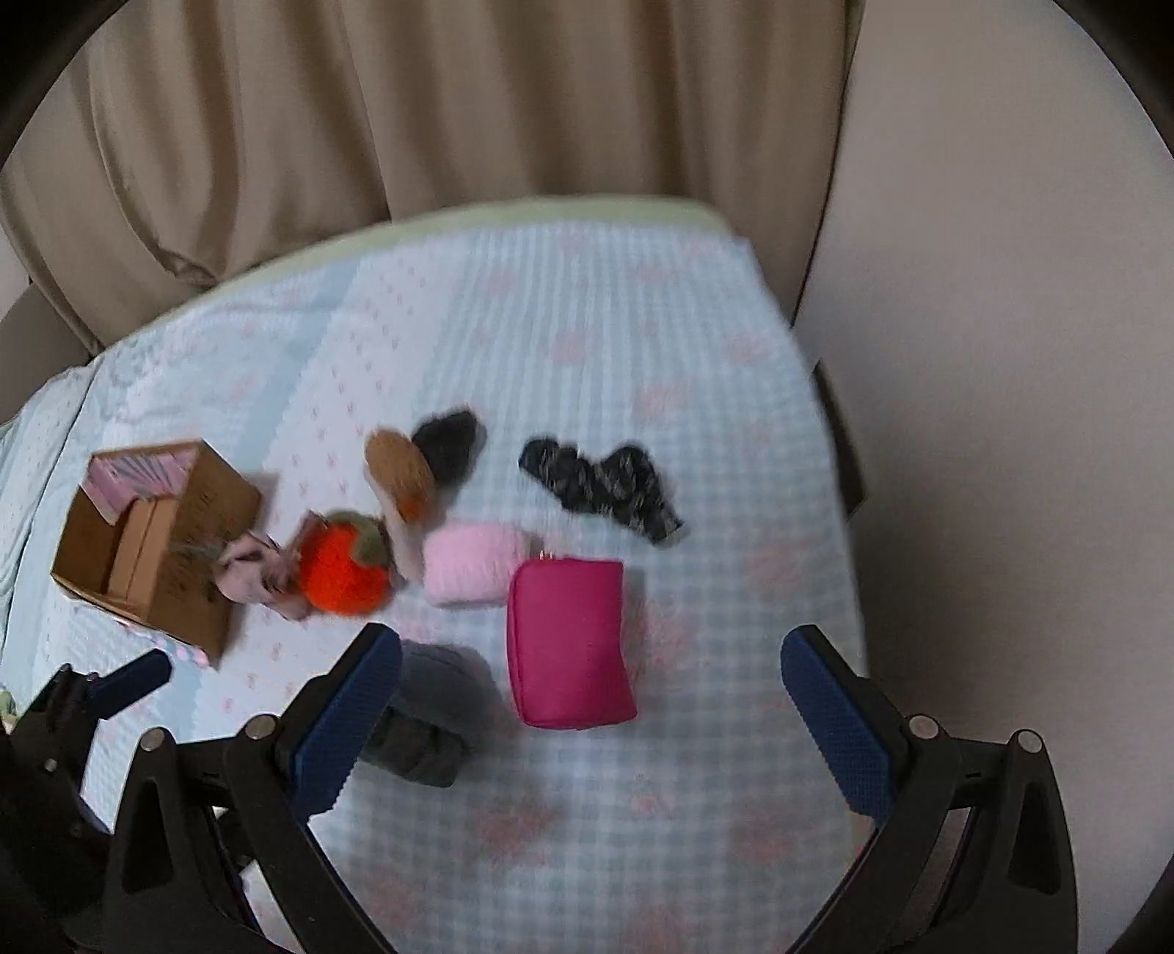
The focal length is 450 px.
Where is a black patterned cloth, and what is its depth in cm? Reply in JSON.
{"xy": [602, 483], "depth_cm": 29.2}
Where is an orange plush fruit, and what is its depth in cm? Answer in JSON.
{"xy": [343, 564], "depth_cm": 27.8}
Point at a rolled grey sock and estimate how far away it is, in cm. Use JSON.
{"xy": [425, 724], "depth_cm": 21.9}
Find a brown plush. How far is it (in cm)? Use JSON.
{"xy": [400, 464], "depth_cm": 30.8}
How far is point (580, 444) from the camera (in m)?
0.36
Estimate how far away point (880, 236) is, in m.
0.42
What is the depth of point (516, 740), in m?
0.26
